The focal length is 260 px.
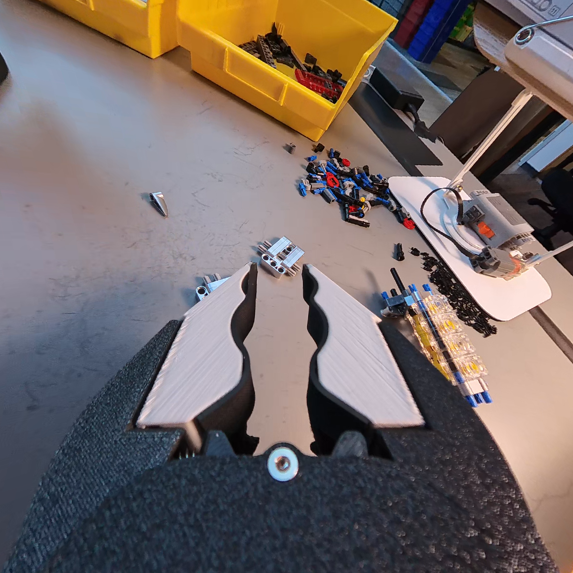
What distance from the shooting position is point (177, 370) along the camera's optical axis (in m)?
0.075

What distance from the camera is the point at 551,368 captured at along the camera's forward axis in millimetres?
274

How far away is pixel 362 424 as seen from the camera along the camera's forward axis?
0.063m

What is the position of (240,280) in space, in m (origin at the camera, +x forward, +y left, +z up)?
(0.117, 0.020, 0.002)

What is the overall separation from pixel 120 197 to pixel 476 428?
0.253 meters

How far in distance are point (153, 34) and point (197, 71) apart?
5.4cm

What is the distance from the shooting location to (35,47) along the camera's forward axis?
271 millimetres

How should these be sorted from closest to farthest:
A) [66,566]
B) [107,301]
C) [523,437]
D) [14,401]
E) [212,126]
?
[66,566] → [14,401] → [107,301] → [523,437] → [212,126]

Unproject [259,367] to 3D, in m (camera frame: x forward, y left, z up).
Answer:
(0.175, 0.018, -0.055)

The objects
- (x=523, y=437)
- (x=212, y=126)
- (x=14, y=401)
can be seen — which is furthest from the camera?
(x=212, y=126)

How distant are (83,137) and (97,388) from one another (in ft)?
0.716

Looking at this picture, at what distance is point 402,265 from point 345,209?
0.284 feet

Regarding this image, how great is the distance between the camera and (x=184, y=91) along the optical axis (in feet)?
1.051

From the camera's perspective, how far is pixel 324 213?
287mm

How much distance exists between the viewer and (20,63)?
25.3 cm

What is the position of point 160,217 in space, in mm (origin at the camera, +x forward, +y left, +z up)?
(214, 101, 56)

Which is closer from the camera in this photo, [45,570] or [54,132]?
[45,570]

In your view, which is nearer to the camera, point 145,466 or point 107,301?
point 145,466

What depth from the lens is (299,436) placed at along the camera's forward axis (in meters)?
0.160

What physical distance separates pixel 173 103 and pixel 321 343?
1.086ft

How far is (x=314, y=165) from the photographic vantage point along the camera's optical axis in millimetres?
331

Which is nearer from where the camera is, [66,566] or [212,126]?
[66,566]

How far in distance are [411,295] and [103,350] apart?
0.221m
